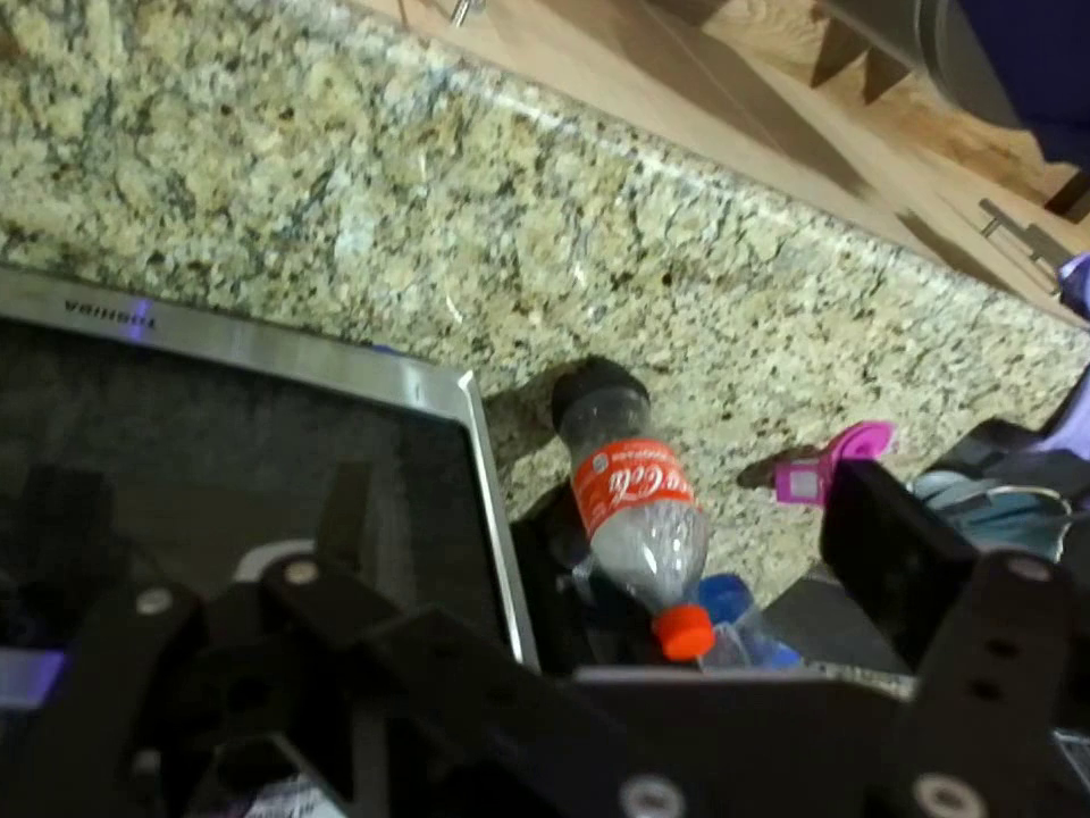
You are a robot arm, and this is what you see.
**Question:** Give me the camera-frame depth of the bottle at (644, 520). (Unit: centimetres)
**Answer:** 49.4 cm

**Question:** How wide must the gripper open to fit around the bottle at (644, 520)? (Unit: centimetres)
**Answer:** 7.0 cm

